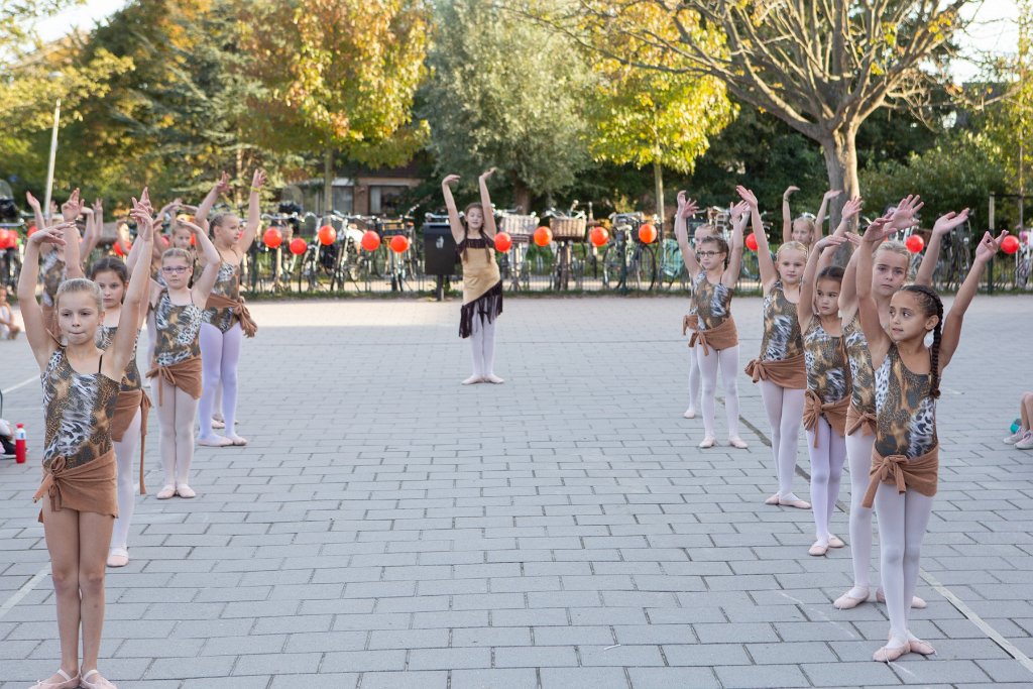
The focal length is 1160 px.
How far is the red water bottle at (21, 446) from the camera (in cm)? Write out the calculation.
Endpoints: (19, 423), (21, 463)
Actual size ≈ 27.7 cm
Apparent size = √((21 - 19)² + (463 - 423)²) = 40 px
Distance from the camera = focal length × actual size / apparent size = 1160 × 27.7 / 40 = 803.3 cm
